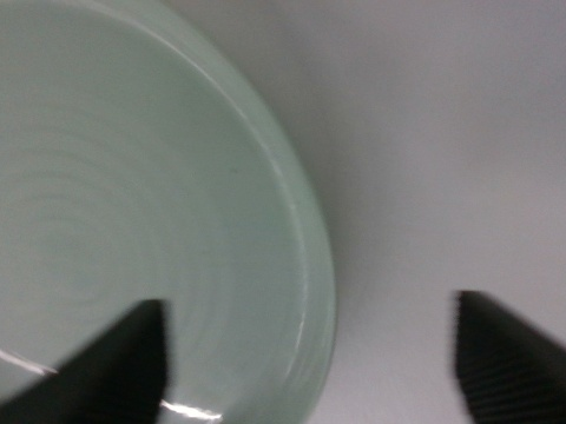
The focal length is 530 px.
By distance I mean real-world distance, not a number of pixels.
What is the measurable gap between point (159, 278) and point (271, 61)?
0.080 m

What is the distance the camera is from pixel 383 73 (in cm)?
14.8

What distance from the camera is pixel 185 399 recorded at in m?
0.190

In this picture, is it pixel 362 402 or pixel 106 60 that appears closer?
pixel 106 60

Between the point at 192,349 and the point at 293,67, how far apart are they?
0.328 ft

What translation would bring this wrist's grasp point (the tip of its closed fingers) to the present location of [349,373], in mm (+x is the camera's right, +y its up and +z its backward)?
(15, -23, -63)

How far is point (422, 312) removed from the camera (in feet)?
0.557

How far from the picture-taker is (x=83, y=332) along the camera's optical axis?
0.189 meters

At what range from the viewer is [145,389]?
106 mm

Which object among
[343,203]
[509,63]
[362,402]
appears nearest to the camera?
[509,63]

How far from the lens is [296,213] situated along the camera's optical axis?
160 millimetres

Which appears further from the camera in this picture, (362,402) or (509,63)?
(362,402)

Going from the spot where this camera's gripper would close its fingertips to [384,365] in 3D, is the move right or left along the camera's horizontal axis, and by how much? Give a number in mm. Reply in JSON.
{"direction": "right", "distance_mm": 26}

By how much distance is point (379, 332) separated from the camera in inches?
6.88

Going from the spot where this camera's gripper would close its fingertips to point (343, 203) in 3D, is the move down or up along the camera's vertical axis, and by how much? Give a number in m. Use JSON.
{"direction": "up", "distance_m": 0.035}

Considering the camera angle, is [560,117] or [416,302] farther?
[416,302]

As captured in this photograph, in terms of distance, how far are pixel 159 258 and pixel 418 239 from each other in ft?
0.272

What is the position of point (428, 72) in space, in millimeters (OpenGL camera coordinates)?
(40, 38, -146)

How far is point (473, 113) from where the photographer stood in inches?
5.83

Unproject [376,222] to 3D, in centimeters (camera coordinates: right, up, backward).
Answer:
(2.9, -0.3, -16.3)

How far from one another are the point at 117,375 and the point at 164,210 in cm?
8.3

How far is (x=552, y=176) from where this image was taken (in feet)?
0.491

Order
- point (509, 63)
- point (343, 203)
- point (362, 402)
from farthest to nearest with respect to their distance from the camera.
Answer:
point (362, 402), point (343, 203), point (509, 63)

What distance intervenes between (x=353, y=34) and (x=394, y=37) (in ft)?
0.036

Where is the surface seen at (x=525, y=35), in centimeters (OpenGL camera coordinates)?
(6.3, 4.6, -13.9)

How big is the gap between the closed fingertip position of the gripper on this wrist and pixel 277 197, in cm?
5.7
